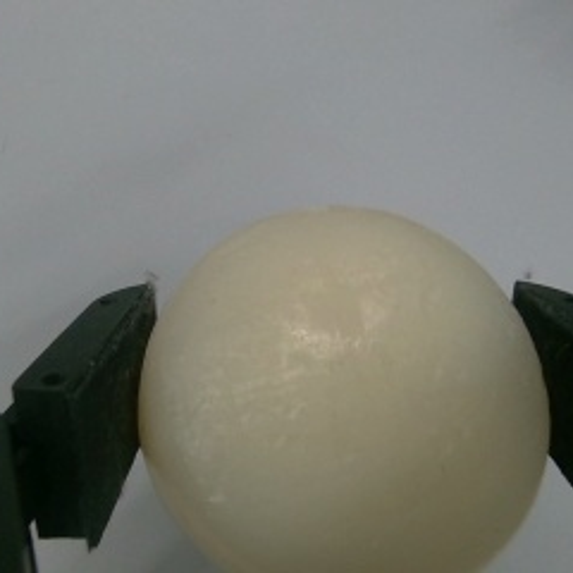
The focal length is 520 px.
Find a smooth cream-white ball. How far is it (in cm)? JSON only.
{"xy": [344, 416], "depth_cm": 6.9}
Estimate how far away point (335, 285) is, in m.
0.08
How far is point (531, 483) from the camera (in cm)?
7.6
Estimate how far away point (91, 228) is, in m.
0.17
